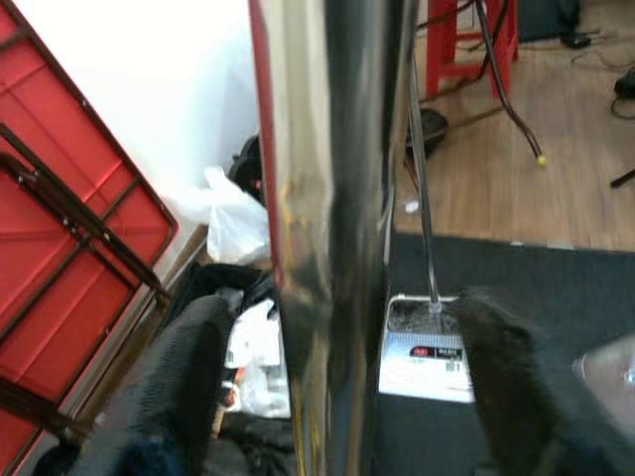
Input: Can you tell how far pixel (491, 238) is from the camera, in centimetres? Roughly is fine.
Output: 117 cm.
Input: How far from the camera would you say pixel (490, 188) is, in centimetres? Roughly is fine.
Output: Looks like 130 cm.
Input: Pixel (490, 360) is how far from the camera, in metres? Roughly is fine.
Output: Around 0.08 m.
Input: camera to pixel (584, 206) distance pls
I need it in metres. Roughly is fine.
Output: About 1.16 m.
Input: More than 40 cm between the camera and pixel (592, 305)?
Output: Yes.
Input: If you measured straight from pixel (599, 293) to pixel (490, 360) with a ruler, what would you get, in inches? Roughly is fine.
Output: They're about 43 in apart.
